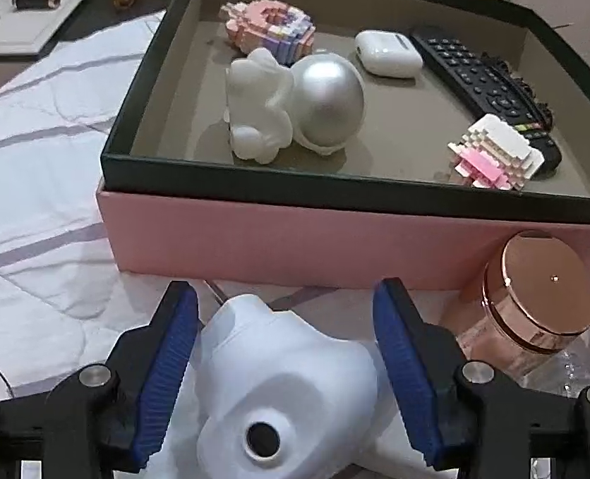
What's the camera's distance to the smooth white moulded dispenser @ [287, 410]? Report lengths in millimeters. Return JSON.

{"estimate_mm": 95}

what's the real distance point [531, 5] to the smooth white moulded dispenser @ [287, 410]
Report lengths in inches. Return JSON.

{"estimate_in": 55.2}

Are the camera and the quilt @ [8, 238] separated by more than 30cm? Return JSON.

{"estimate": false}

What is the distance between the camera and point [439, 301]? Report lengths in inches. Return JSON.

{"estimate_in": 7.0}

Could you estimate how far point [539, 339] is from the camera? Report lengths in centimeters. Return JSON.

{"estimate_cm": 12.6}

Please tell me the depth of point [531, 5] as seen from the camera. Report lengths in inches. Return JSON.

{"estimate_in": 41.1}

